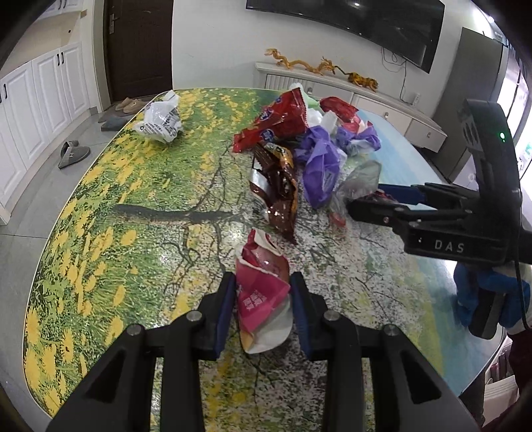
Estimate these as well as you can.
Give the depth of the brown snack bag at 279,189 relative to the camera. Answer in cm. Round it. 16cm.
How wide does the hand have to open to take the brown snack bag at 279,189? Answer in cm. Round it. 4cm.
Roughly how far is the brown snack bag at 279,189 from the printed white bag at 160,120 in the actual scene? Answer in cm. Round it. 18cm.
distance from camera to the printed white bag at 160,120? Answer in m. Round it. 0.21m.
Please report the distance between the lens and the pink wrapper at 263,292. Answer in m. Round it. 0.10m.
